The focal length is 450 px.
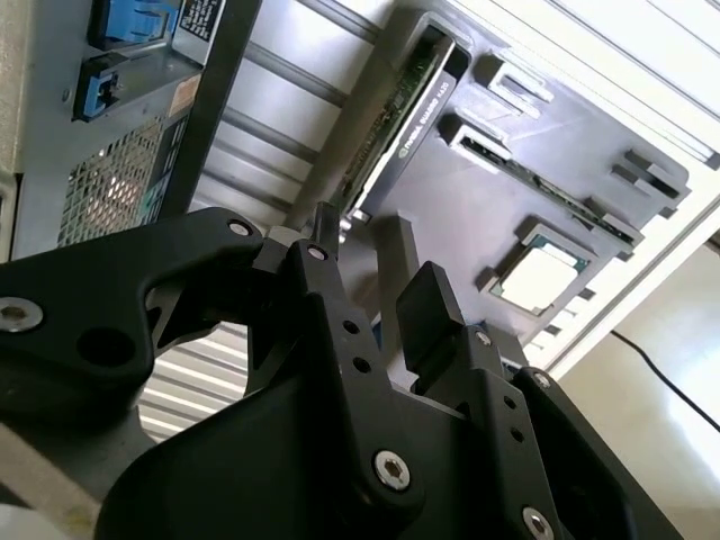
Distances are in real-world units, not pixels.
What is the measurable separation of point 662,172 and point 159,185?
0.292 meters

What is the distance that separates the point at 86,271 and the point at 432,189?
0.784 feet

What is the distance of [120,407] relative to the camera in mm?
64

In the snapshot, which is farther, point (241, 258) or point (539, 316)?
point (539, 316)

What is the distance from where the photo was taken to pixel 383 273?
10.47 inches

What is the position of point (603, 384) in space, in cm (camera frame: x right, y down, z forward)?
(89.7, 42.2, 161.8)

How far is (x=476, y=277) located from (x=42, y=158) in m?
0.269

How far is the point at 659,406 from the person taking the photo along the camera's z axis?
66.66 inches

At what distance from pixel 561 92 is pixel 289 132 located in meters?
0.163

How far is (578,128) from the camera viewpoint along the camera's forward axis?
0.879ft

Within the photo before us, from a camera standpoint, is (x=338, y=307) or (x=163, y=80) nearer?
(x=338, y=307)

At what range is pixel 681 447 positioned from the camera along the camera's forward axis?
1.832m

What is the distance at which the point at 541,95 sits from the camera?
0.235 metres

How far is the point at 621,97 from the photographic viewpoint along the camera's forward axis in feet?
0.868

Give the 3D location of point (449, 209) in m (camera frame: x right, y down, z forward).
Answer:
(0.060, -0.039, 0.295)

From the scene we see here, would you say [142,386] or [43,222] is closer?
[142,386]

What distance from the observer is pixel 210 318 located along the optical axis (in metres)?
0.103

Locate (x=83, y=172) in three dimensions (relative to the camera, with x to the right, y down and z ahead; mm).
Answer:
(-90, -31, 144)

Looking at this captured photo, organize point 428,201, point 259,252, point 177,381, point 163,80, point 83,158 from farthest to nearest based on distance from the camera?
point 177,381 → point 428,201 → point 163,80 → point 83,158 → point 259,252

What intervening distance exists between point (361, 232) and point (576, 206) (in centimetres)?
13.6

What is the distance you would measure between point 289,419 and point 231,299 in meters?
0.047

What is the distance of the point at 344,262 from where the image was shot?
12.44 inches

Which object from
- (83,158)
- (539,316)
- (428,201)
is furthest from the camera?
(539,316)
